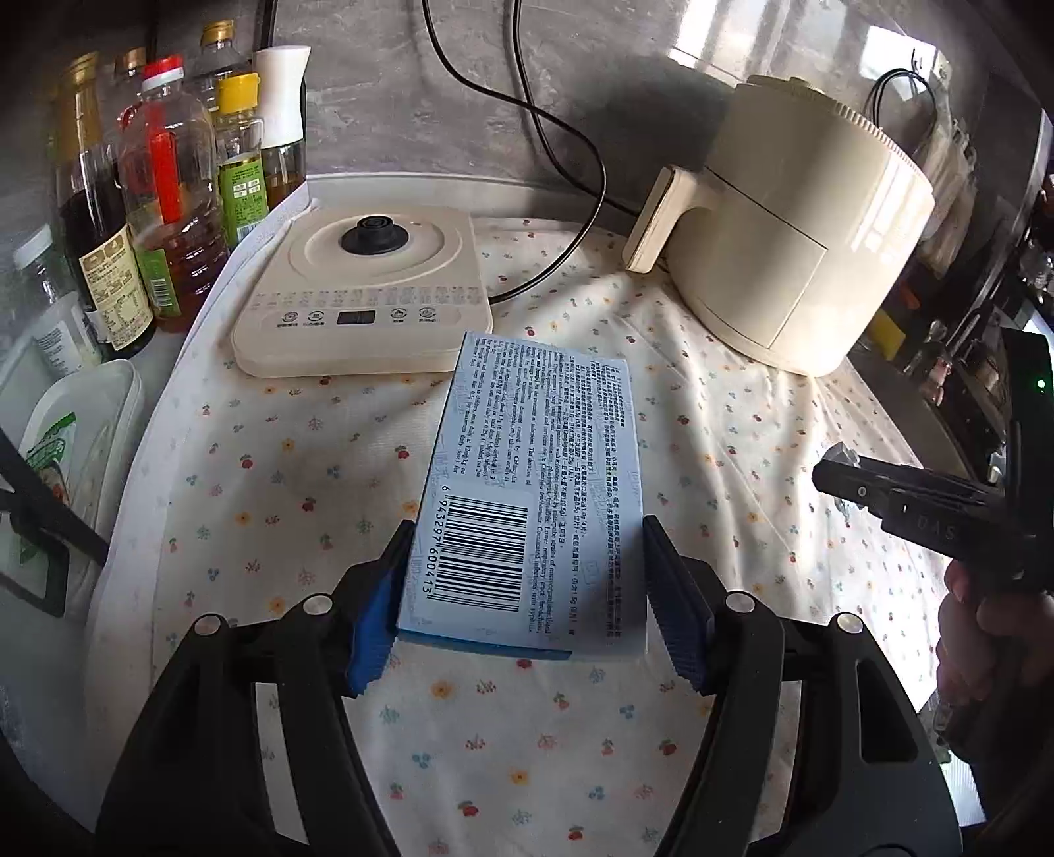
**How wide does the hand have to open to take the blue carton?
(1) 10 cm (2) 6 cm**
2

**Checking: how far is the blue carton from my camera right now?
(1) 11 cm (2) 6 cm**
1

